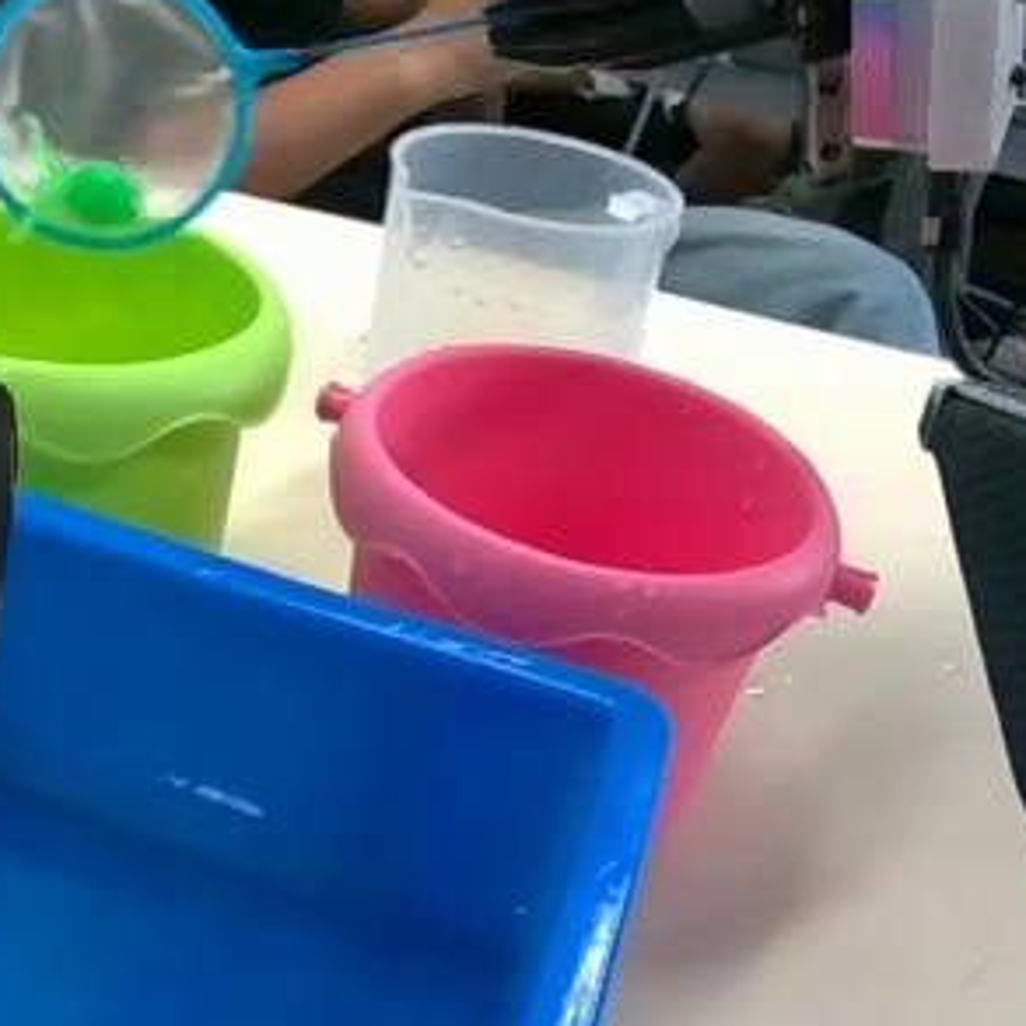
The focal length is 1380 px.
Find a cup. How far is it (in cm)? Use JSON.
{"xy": [576, 505], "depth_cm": 34.3}
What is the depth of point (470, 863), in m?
0.266
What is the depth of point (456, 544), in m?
0.265
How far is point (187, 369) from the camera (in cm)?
30.6
